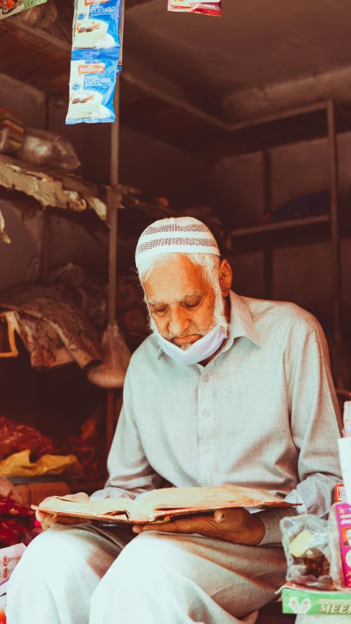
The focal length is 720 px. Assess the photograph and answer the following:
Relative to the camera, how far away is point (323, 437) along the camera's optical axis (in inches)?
78.2

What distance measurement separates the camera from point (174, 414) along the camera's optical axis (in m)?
2.23

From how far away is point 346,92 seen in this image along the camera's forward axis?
468cm

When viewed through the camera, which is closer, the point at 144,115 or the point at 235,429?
the point at 235,429

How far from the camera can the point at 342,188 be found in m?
4.85

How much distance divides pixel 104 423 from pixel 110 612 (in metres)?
2.62

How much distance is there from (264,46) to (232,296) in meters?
2.49

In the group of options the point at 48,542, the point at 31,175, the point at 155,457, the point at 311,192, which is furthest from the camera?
the point at 311,192

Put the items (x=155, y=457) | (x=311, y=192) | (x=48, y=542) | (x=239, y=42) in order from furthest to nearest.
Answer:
(x=311, y=192) → (x=239, y=42) → (x=155, y=457) → (x=48, y=542)

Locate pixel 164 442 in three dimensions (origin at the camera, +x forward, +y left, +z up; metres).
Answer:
(2.26, 0.04, -0.41)

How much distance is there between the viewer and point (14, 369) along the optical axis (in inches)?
155

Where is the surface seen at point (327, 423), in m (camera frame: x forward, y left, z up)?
(2.00, -0.42, -0.31)

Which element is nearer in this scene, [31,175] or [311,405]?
[311,405]

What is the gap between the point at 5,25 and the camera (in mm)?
3354

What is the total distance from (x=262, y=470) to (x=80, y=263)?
2.70 m

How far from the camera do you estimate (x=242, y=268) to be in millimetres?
5461

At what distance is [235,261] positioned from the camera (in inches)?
216

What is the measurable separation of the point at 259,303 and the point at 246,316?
0.35ft

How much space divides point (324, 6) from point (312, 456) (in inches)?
106

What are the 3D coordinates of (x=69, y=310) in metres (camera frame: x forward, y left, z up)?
(3.85, 0.56, 0.01)

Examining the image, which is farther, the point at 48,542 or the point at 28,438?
the point at 28,438

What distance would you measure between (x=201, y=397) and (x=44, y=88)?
2.76m

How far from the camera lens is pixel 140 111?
4.77 meters
